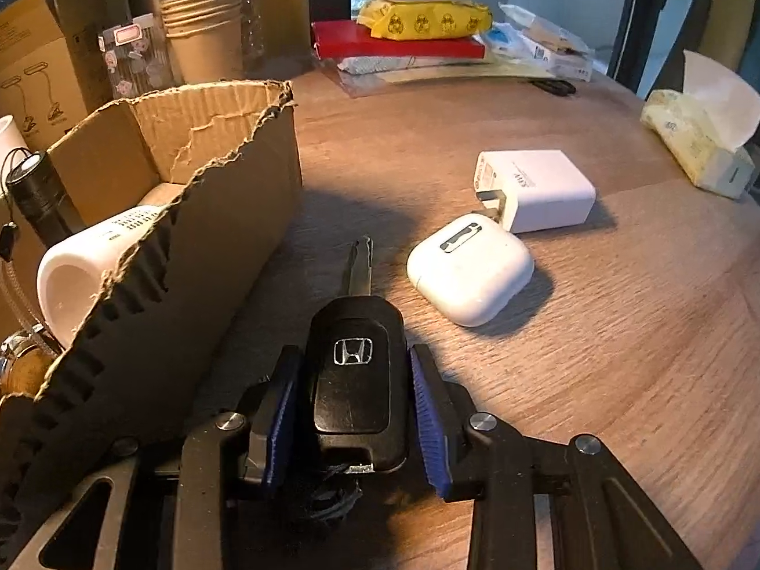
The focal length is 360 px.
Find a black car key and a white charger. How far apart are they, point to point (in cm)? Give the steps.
Black car key: at (357, 376), depth ≈ 10.3 cm
White charger: at (548, 193), depth ≈ 15.9 cm
Offset across the image ≈ 11.8 cm
Depth offset = 15.9 - 10.3 = 5.6 cm
Total distance = sqrt(offset across the image^2 + depth offset^2) = sqrt(11.8^2 + 5.6^2) = 13.1 cm
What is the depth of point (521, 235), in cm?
17.5
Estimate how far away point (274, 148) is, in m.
0.135
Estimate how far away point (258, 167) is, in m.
0.126
